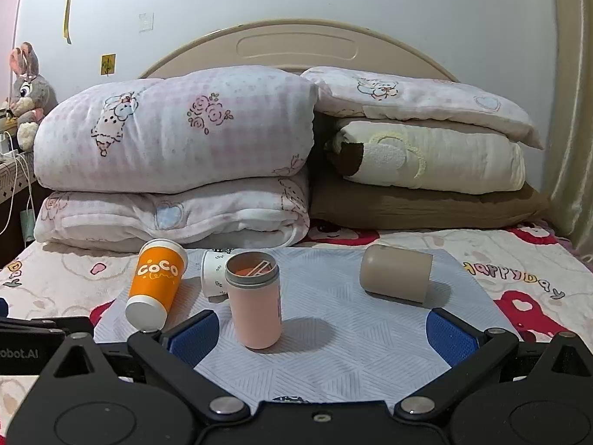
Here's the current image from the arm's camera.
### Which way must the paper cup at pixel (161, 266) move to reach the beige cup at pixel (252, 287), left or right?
right

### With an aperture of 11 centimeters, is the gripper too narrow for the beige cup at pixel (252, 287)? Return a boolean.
false

